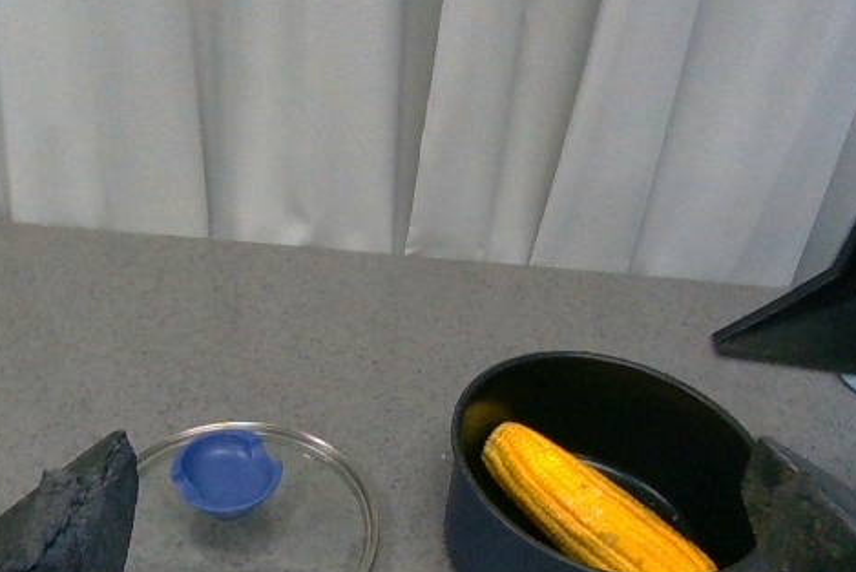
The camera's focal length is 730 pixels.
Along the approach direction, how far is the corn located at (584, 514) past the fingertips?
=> 21cm
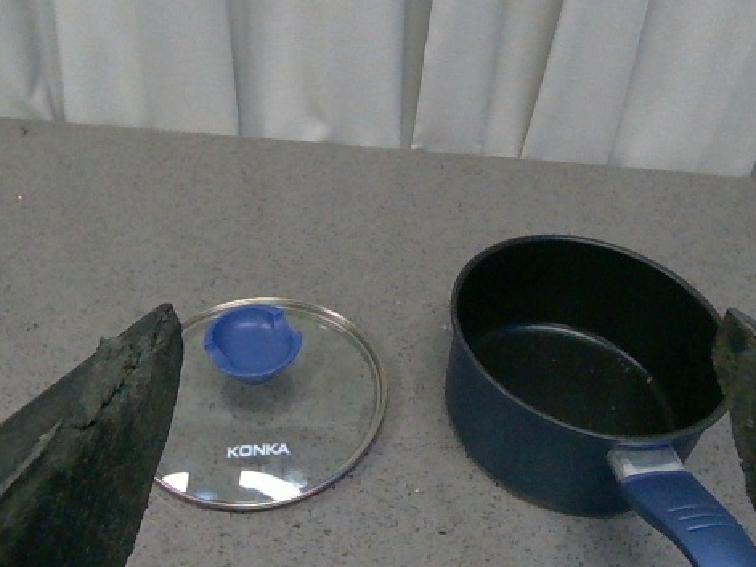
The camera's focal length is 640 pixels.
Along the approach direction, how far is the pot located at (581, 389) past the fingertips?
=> 24cm
